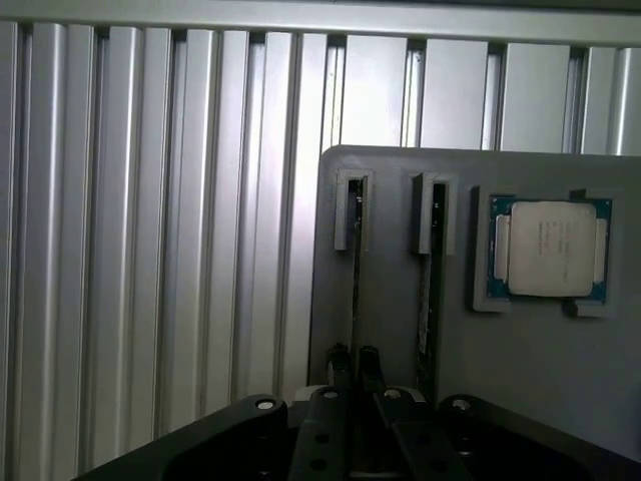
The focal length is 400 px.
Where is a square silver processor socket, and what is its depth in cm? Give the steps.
Location: (553, 239)
Opposite edges: (549, 295), (554, 201)
Apparent size = √((554 − 549)² + (295 − 201)²) = 94 px
Physical size ≈ 4.0 cm
Distance = focal length × physical size / apparent size = 400 × 4.0 / 94 = 17.0 cm
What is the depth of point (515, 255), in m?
0.167
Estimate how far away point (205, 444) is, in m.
0.083
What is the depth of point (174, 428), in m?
0.200
